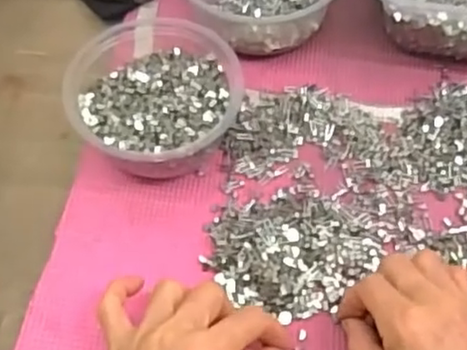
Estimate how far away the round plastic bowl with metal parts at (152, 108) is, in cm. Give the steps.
Endpoints: (62, 95), (243, 95)
Actual size ~ 12.7 cm
Size in the image = 243 - 62 = 181 px
Focal length ~ 640 px
Depth = focal length * actual size / size in the image = 640 * 12.7 / 181 = 44.9 cm
